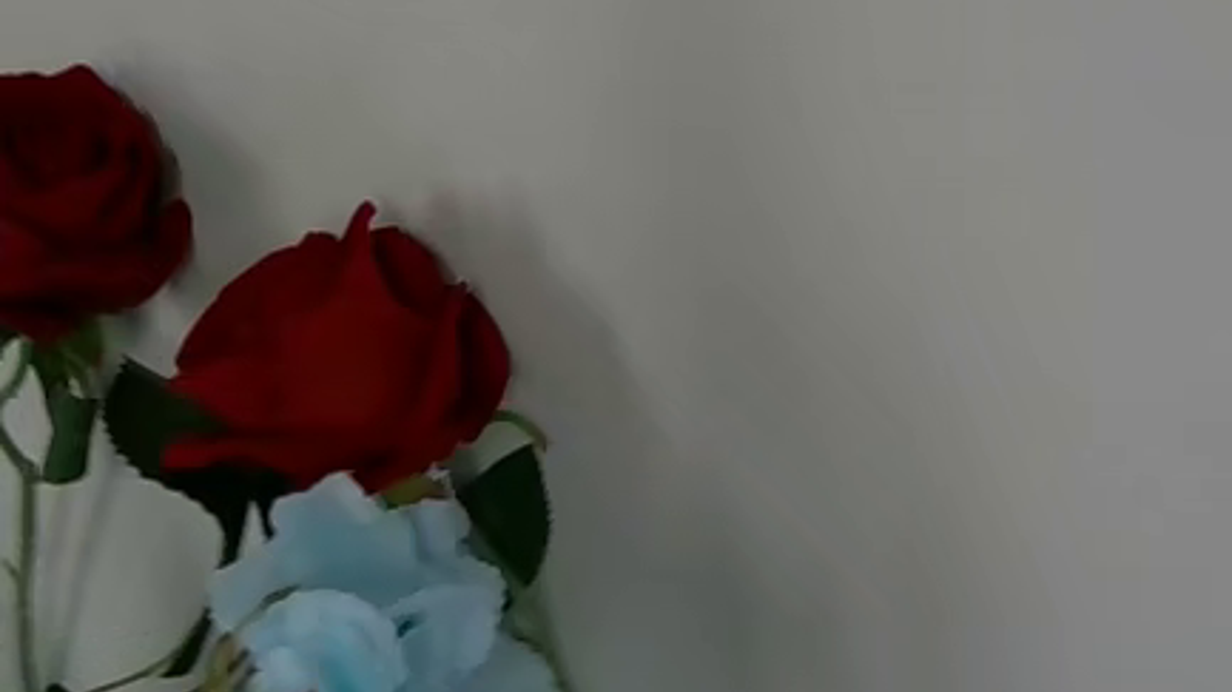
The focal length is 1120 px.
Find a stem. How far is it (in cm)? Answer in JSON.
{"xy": [533, 619], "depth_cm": 34.4}
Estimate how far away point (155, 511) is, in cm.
40.5
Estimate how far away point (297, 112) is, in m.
0.328
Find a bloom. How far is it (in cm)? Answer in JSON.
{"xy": [348, 619], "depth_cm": 25.6}
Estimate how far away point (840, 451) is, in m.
0.286
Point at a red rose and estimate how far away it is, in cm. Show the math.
Location: (376, 360)
Opposite edges: (166, 459), (475, 294)
Size in the image = √((475 - 166)² + (459 - 294)²) = 350 px
Physical size ≈ 8.9 cm
Distance = focal length × physical size / size in the image = 1120 × 8.9 / 350 = 28.5 cm
